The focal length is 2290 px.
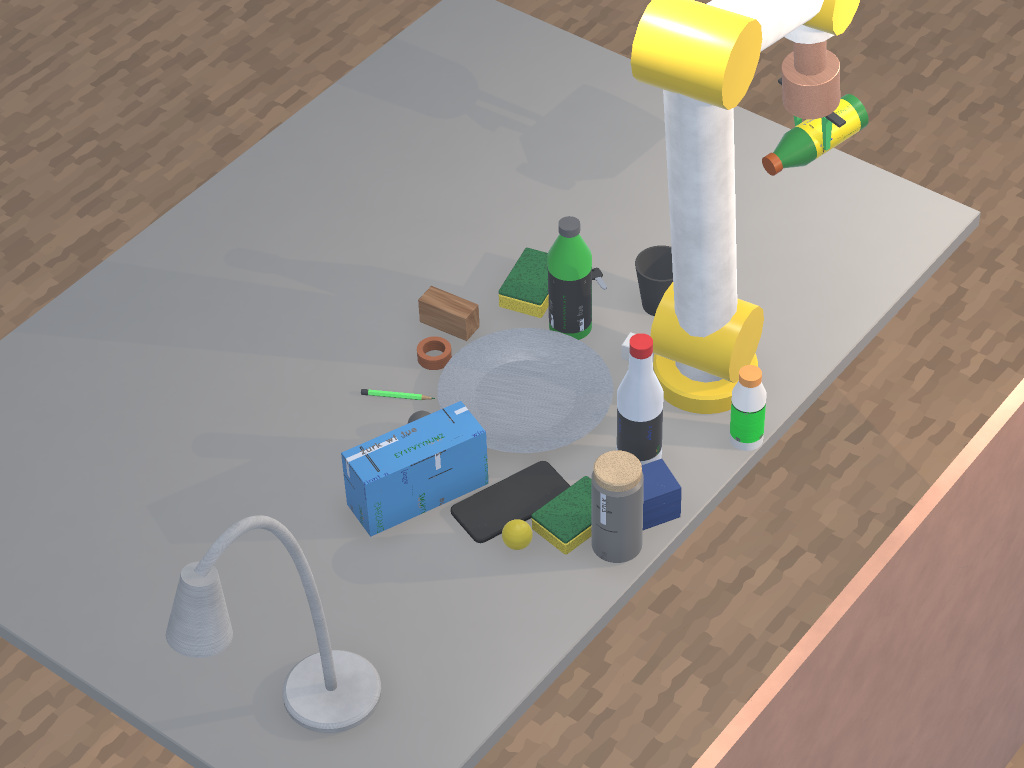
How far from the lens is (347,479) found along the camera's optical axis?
9.798ft

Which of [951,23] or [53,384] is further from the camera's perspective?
[951,23]

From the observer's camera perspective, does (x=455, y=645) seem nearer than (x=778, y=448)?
Yes

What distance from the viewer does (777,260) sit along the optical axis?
3.351 meters

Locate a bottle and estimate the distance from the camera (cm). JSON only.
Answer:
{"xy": [811, 137], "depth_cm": 322.2}

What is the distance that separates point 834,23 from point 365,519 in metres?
0.891

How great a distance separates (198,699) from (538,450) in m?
0.576

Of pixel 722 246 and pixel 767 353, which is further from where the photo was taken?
pixel 767 353

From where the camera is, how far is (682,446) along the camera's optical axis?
3095 millimetres

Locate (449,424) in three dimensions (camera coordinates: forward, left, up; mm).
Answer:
(2994, 82, -53)

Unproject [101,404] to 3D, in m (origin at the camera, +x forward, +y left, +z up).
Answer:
(3.181, 0.569, -0.028)

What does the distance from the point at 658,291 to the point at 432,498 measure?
470mm

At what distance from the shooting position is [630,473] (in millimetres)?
2857

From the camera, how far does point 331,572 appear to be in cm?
295.5

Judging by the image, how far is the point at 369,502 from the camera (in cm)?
295.0

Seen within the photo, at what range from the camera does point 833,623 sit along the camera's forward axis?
2.629 m

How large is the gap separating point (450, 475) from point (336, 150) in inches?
29.88

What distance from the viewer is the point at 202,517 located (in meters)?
3.028
